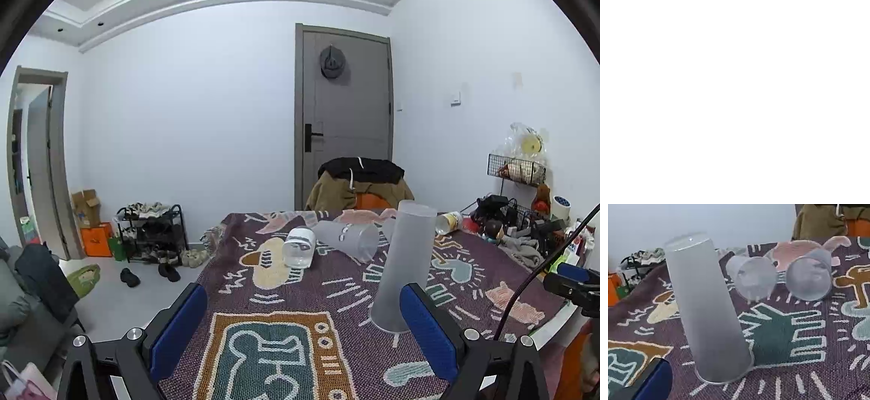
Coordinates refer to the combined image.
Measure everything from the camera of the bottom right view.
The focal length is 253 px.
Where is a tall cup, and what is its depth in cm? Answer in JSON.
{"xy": [707, 309], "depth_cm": 27.7}
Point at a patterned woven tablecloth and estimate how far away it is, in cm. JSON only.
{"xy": [814, 374], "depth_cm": 29.9}
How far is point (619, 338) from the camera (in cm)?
43.5
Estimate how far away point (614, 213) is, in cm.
203.8
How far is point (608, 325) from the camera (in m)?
0.448
